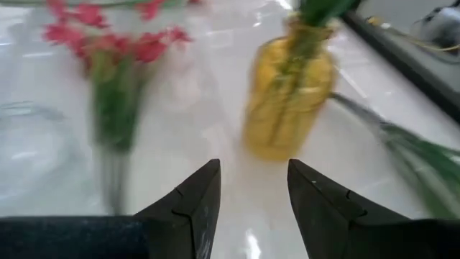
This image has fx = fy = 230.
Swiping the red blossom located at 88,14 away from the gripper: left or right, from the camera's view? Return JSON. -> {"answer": "left"}
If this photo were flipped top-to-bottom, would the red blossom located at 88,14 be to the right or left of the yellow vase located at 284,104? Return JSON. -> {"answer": "left"}
